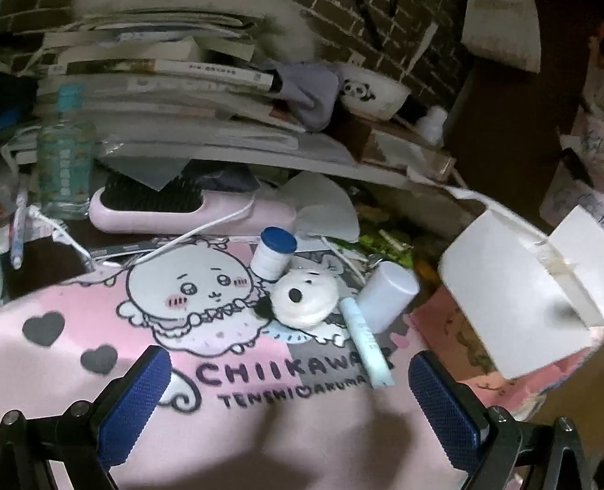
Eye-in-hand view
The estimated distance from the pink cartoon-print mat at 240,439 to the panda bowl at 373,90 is 370 mm.
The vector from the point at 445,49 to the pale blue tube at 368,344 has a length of 822 mm.
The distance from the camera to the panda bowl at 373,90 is 310 mm.
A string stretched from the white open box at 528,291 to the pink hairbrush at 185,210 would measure 265 mm.
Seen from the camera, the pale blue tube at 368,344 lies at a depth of 201 mm.
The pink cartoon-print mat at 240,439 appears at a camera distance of 118 mm.
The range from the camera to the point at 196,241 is 234 mm.
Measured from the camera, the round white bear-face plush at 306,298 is 188 mm away.
